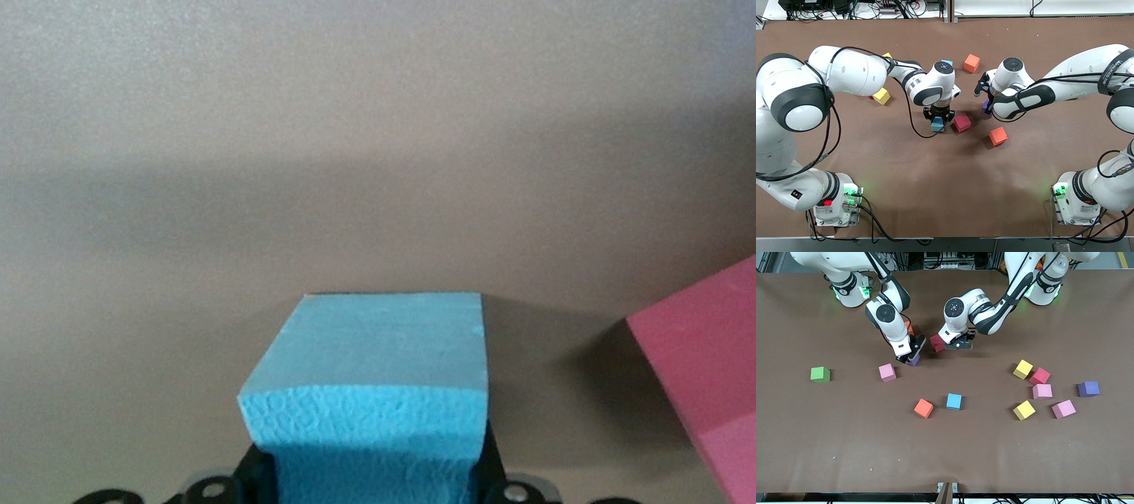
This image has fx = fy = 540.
(1) How far off is the gripped cube seen at (x=374, y=393) from whoever took this picture?
(A) 6.1 centimeters
(B) 24.6 centimeters
(C) 12.2 centimeters
Solution: (C) 12.2 centimeters
(2) What is the up/down distance the TCP must travel in the tool frame to align with the gripped cube seen at (x=374, y=393)?
(A) up: 3.5 centimeters
(B) down: 3.5 centimeters
Solution: (A) up: 3.5 centimeters
